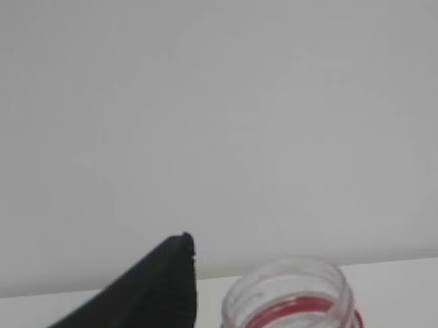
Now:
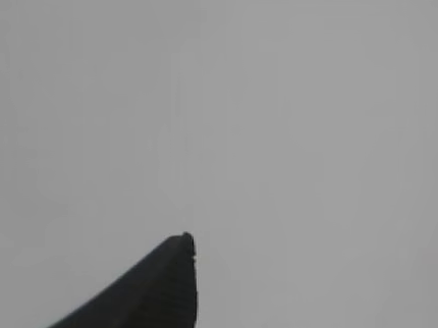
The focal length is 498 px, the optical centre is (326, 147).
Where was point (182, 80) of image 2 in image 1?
out of view
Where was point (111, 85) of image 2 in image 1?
out of view
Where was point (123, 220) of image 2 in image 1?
[68, 8]
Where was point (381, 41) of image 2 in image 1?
out of view
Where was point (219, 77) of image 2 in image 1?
out of view
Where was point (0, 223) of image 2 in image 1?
out of view
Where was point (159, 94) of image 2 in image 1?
out of view
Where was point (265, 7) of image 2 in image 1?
out of view
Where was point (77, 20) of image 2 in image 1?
out of view
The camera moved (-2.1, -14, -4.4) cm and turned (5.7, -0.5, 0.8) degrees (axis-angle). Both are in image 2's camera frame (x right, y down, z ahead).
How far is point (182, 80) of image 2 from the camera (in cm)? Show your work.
Same point in image 1: out of view, so can't triangulate
Depth by eye ≈ 44.7 cm
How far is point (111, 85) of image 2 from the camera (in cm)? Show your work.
Same point in image 1: out of view, so can't triangulate
Depth by eye ≈ 45.0 cm
